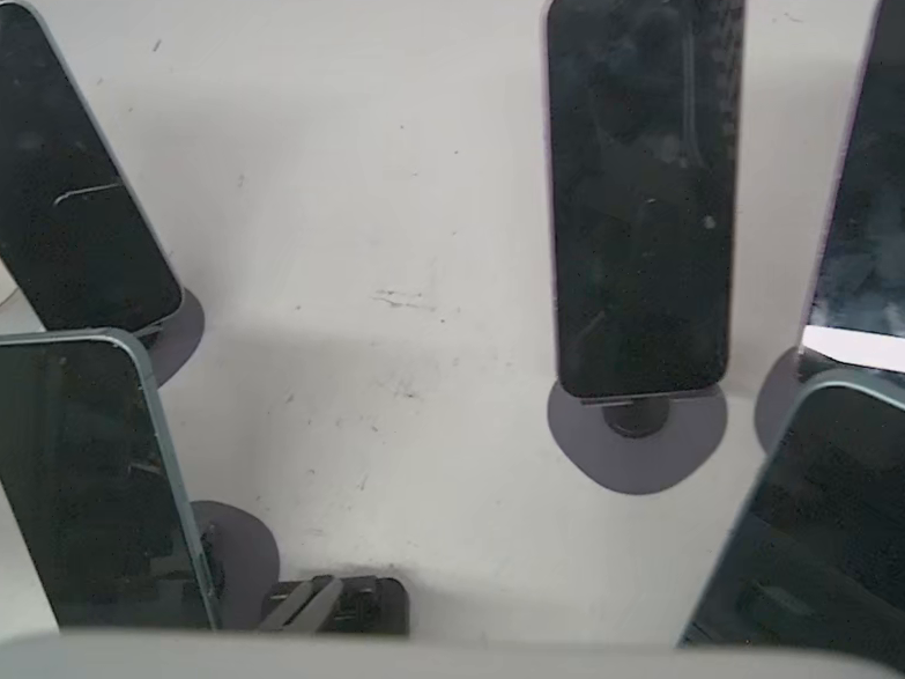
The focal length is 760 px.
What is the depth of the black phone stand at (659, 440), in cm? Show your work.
True span ≈ 7.7 cm
Edge pixels: (554, 438), (719, 442)
Span in the image = √((719 − 554)² + (442 − 438)²) = 165 px
Depth = focal length × true span ÷ span in the image = 760 × 7.7 ÷ 165 = 35.5 cm
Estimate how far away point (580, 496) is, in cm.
36.9
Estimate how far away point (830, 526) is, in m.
0.194
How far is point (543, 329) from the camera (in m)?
0.416
